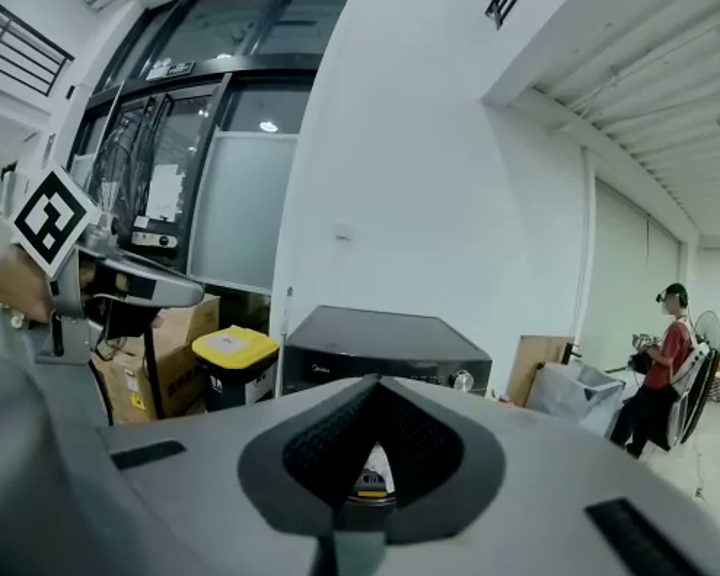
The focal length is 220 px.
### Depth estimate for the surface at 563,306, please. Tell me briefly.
1.34 m or so.

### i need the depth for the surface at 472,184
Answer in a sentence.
The surface at 472,184 sits about 1.22 m away.

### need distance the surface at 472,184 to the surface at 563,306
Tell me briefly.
roughly 1.22 m

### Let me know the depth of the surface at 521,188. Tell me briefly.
Approximately 1.22 m.

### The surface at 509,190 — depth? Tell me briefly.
Somewhere near 1.22 m.

